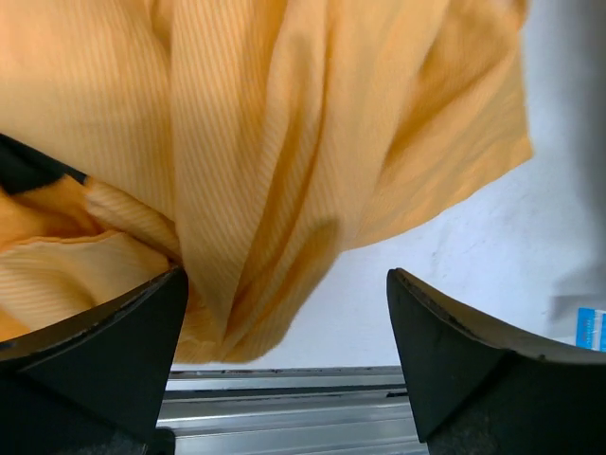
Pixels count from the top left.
The real-world distance between point (x=113, y=387) and point (x=455, y=177) is approximately 240 mm.
The depth of point (x=455, y=177) is 258 mm.
distance from point (x=314, y=113) to point (x=104, y=190) is roughly 86 mm
Point (x=104, y=190) sits 144 mm from the camera.
Of point (x=321, y=52) and point (x=349, y=365), the one sitting further away is point (x=349, y=365).
Taking depth into account, point (x=65, y=158) and point (x=321, y=52) are 100 mm apart.
